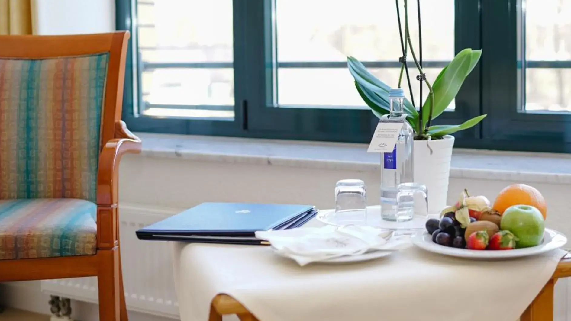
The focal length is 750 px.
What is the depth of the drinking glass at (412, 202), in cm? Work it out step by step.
Opposite edges: (409, 182), (409, 221)
Real size ≈ 7.6 cm
Apparent size = 221 - 182 = 39 px
Distance from the camera = focal length × real size / apparent size = 750 × 7.6 / 39 = 146.2 cm
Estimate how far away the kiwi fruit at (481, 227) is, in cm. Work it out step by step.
Opposite edges: (465, 230), (499, 230)
Real size ≈ 5.6 cm
Apparent size = 499 - 465 = 34 px
Distance from the camera = focal length × real size / apparent size = 750 × 5.6 / 34 = 123.5 cm
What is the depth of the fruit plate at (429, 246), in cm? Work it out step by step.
Opposite edges: (414, 245), (566, 241)
Real size ≈ 24.3 cm
Apparent size = √((566 - 414)² + (245 - 241)²) = 152 px
Distance from the camera = focal length × real size / apparent size = 750 × 24.3 / 152 = 119.9 cm
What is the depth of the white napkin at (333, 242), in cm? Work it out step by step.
Opposite edges: (272, 249), (409, 239)
Real size ≈ 22.4 cm
Apparent size = √((409 - 272)² + (249 - 239)²) = 137 px
Distance from the camera = focal length × real size / apparent size = 750 × 22.4 / 137 = 122.6 cm
